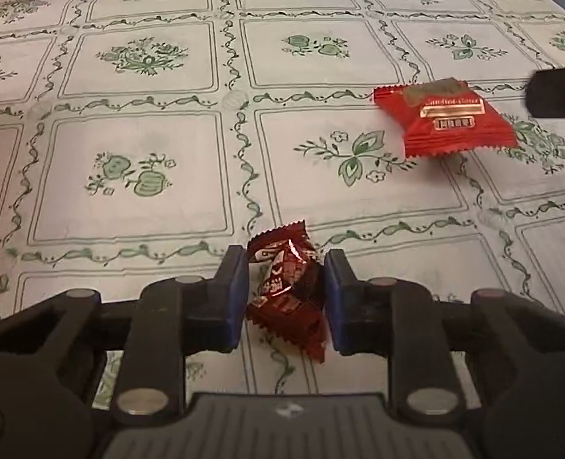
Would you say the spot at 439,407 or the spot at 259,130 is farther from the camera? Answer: The spot at 259,130
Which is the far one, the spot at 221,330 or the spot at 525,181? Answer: The spot at 525,181
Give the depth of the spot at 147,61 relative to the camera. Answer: 25.0 cm
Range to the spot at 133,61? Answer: 25.0 cm
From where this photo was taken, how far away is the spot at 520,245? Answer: 18.8 cm
